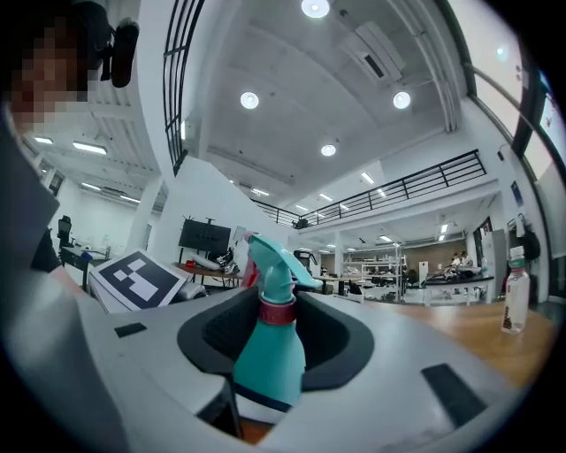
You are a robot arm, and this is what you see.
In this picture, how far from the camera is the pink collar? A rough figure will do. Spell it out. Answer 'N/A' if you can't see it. nine centimetres
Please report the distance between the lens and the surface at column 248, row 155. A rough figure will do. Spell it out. four hundred forty-eight centimetres
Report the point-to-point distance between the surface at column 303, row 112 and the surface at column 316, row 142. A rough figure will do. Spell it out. one hundred five centimetres
